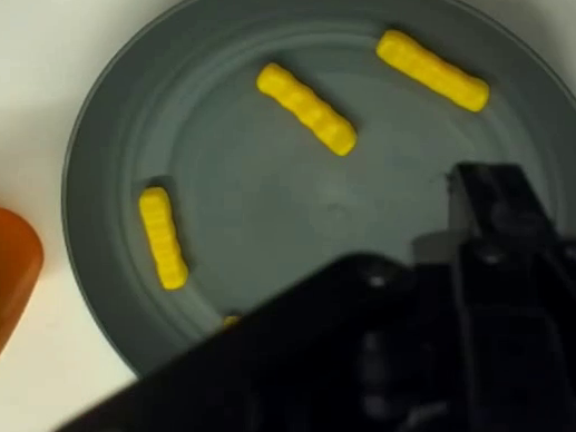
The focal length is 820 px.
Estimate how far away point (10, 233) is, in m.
0.414
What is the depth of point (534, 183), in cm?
37.0
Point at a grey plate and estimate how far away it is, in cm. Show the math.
Pixel: (283, 204)
Edge pixels: (65, 214), (549, 69)
Size in pixels = √((549 - 65)² + (214 - 69)²) = 505 px
Real size ≈ 23.2 cm
Depth = focal length · real size / size in pixels = 820 · 23.2 / 505 = 37.7 cm
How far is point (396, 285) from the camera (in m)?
0.118
